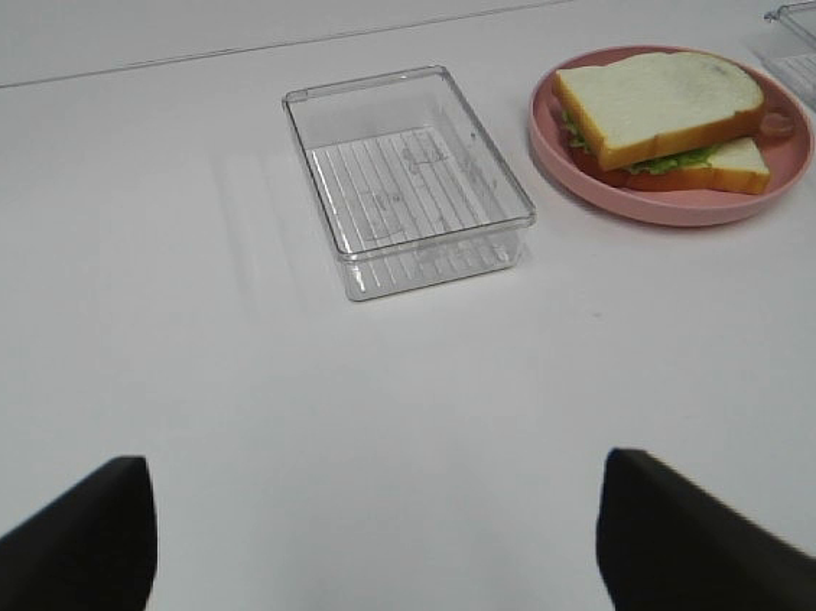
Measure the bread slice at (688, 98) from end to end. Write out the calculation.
Real size: about 13.8 cm
Edges: (574, 122), (757, 85)
Size in pixels = sqrt((757 - 574)^2 + (122 - 85)^2) = 187 px
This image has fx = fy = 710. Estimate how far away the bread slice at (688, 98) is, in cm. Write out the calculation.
Distance from the camera = focal length * real size / size in pixels = 710 * 13.8 / 187 = 52.4 cm
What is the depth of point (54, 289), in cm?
48.5
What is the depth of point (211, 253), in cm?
50.5
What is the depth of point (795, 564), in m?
0.08
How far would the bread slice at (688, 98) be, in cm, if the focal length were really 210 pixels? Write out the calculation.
Distance from the camera = focal length * real size / size in pixels = 210 * 13.8 / 187 = 15.5 cm
